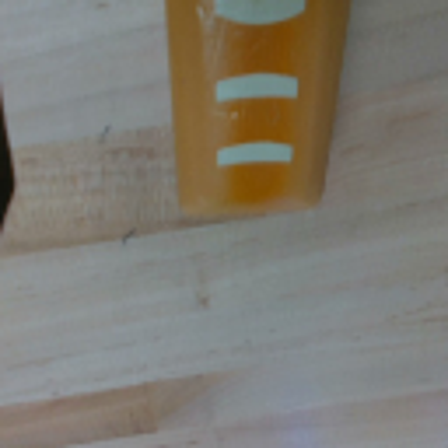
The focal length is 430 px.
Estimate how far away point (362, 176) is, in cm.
15.8
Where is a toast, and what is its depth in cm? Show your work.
Position in the image: (260, 106)
Edges: (173, 108), (334, 108)
Apparent size = 334 - 173 = 161 px
Actual size ~ 4.6 cm
Distance from the camera = focal length * actual size / apparent size = 430 * 4.6 / 161 = 12.3 cm
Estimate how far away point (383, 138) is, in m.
0.150
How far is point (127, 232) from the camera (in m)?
0.165
